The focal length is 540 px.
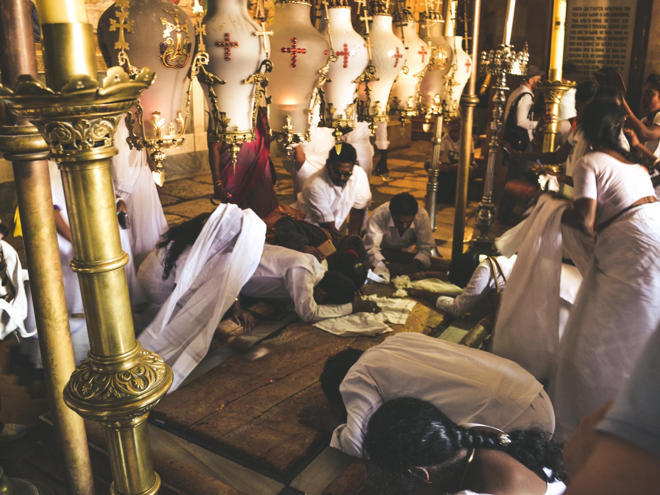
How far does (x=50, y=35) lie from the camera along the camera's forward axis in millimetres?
766

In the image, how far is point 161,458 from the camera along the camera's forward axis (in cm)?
207

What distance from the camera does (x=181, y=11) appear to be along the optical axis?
1197 millimetres

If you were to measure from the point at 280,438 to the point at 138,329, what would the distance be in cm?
130

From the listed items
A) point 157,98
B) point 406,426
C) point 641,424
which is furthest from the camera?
point 406,426

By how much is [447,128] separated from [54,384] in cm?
739

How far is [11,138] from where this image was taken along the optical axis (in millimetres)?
1078

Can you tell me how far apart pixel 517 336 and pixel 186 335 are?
1.78m

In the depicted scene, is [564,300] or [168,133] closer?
[168,133]

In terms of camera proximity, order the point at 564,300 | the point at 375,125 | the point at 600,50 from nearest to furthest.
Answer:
the point at 375,125 < the point at 564,300 < the point at 600,50

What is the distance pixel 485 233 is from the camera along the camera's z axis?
4545 mm

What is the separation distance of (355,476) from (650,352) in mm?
1781

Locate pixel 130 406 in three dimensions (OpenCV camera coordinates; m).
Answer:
(-0.32, 0.25, 0.88)

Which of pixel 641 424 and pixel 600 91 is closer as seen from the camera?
pixel 641 424

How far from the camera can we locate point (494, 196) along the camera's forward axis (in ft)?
25.1

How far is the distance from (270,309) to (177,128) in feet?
8.05

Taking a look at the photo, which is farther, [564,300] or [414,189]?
[414,189]

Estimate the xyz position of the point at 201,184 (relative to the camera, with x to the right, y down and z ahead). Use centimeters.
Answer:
(-194, -96, 827)

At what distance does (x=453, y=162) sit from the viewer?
7.31 meters

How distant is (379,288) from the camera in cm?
417

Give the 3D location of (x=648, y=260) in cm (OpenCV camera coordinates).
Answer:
(148, 6, 248)

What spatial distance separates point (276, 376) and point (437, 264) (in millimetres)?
2133

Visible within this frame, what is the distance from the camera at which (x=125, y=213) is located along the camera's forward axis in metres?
3.58
